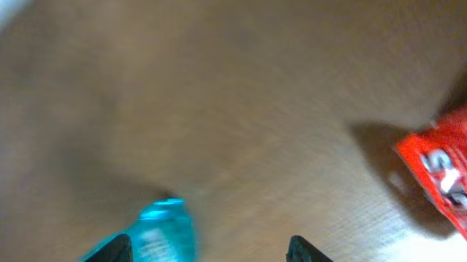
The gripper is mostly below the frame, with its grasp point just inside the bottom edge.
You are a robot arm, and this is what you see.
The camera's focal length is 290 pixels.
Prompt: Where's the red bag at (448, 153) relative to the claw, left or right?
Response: Looks like right.

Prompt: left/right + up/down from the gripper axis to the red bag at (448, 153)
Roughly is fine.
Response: You'd move 0.19 meters right and 0.03 meters down.

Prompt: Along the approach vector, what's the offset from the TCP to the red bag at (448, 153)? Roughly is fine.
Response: 0.13 meters forward.

